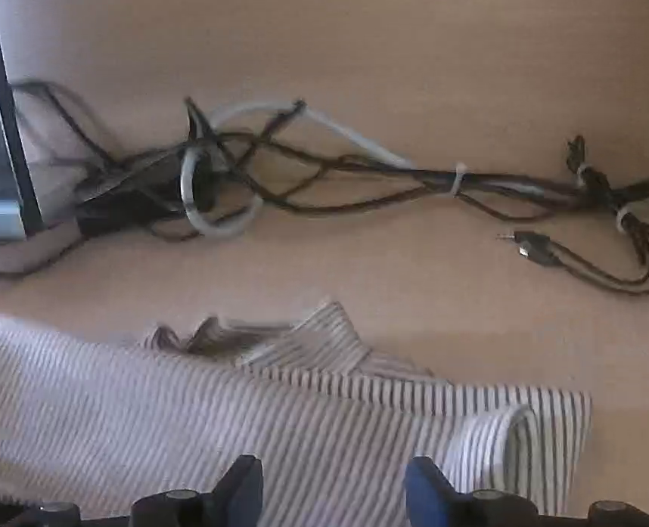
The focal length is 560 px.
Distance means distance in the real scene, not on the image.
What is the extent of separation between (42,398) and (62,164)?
0.344 metres

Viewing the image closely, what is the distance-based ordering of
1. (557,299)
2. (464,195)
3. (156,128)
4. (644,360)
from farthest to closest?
(156,128) > (464,195) > (557,299) > (644,360)

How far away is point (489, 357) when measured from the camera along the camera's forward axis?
0.819ft

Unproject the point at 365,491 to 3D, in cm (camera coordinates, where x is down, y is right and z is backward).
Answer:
(7.0, 1.3, -16.8)

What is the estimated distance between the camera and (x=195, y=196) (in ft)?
1.182

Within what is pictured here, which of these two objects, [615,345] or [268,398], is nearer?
[268,398]

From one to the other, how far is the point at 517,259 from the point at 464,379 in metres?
0.101

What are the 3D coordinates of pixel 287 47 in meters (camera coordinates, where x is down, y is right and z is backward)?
(-0.150, -0.025, -0.378)

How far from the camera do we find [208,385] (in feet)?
0.655

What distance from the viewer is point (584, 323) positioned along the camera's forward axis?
0.260 metres

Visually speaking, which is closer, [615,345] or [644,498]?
[644,498]

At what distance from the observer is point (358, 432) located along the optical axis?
0.182m

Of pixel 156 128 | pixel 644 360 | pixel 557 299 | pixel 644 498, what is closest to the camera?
pixel 644 498

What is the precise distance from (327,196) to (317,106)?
65mm

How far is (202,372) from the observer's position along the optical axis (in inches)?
8.03

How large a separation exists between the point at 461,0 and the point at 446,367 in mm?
228

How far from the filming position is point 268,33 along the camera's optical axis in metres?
0.377

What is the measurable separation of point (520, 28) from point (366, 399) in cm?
25.8

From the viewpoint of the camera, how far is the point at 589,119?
0.338 metres

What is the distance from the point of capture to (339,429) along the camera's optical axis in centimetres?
18.3

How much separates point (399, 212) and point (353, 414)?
207 millimetres

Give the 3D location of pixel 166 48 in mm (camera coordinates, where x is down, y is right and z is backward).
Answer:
(-168, -119, -408)
